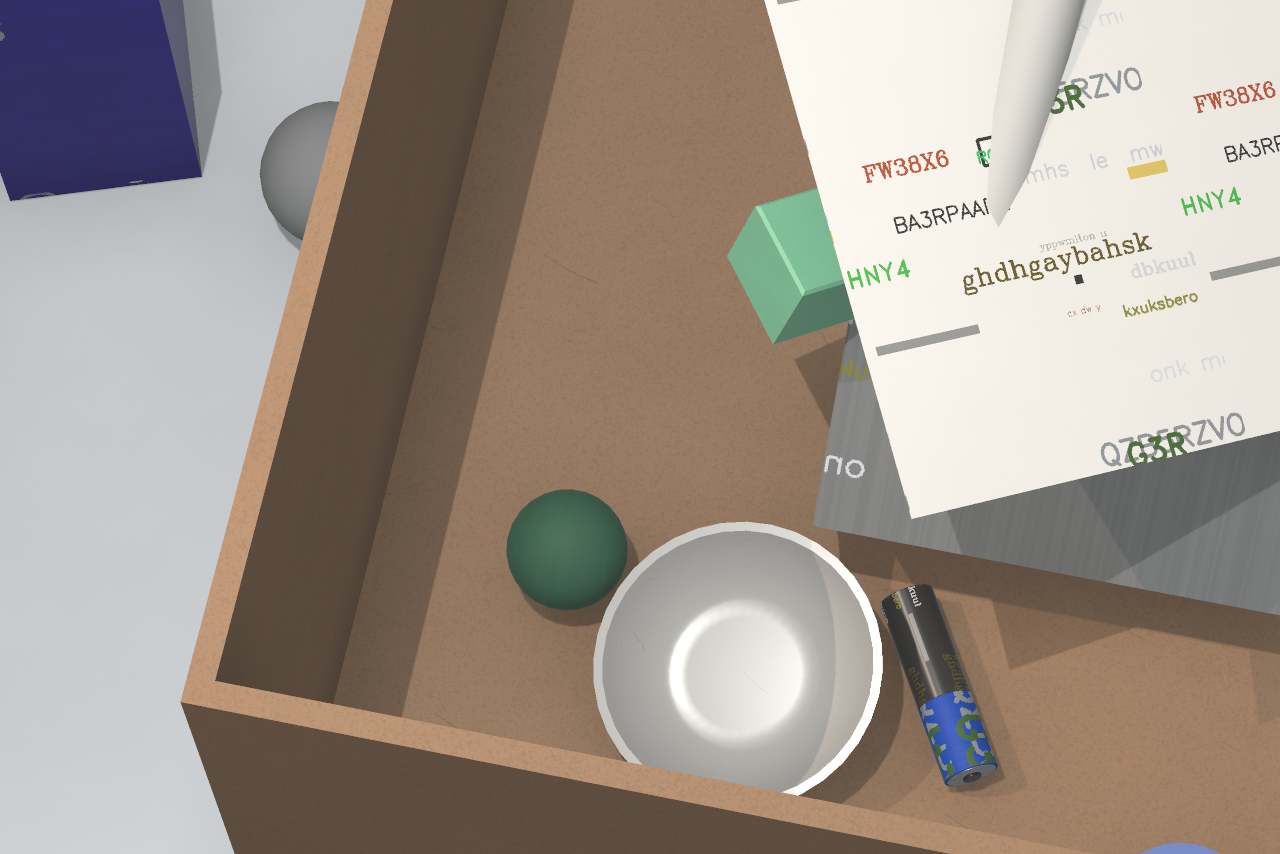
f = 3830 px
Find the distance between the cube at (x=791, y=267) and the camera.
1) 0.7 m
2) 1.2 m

2

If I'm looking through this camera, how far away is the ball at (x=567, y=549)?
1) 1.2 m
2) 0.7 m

1

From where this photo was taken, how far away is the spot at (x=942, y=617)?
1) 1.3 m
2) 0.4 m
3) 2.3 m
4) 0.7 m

1

